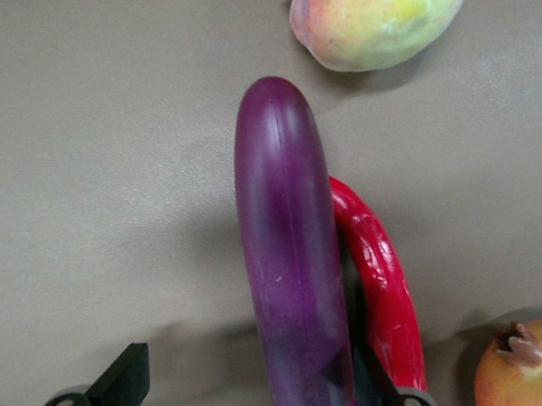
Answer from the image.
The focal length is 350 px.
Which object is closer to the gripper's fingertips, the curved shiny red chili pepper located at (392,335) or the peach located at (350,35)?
curved shiny red chili pepper

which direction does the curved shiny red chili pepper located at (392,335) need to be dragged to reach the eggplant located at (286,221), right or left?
left

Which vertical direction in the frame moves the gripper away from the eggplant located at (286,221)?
down

